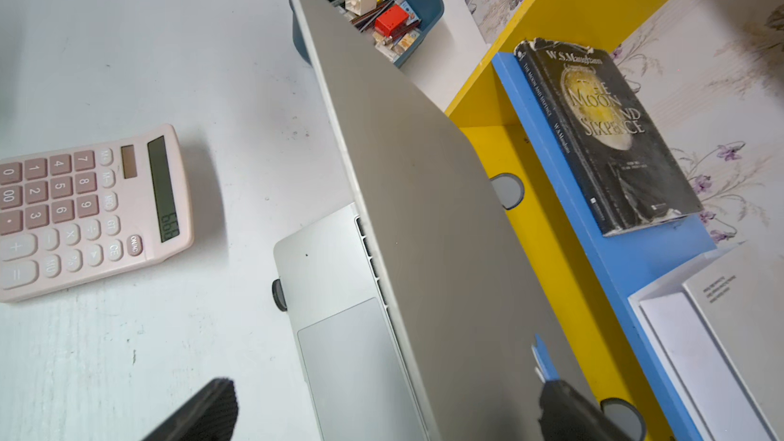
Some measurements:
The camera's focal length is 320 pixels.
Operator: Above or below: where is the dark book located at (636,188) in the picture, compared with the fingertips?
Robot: Above.
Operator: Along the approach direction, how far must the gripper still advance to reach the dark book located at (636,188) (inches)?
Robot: 9.2 inches.
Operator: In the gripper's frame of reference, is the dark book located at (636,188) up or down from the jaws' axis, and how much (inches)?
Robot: 1.3 inches down.
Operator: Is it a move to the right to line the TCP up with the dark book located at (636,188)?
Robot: Yes.
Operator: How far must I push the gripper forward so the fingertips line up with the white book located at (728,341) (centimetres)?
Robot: 11.2 centimetres.
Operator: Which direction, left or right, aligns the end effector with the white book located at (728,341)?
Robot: Right.
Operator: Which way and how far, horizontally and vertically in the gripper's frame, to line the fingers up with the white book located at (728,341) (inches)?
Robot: 10.1 inches right, 3.8 inches down.
